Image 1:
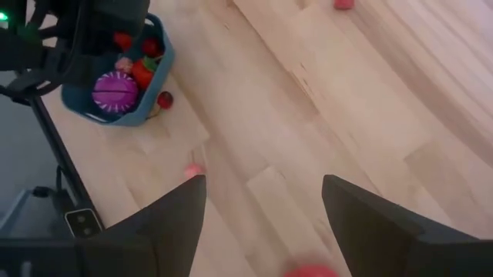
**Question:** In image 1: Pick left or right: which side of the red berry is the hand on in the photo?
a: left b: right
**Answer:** b

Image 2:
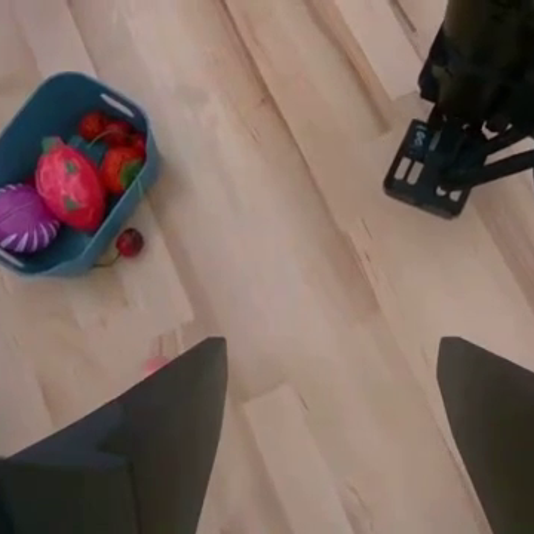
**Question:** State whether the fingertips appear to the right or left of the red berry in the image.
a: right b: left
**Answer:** a

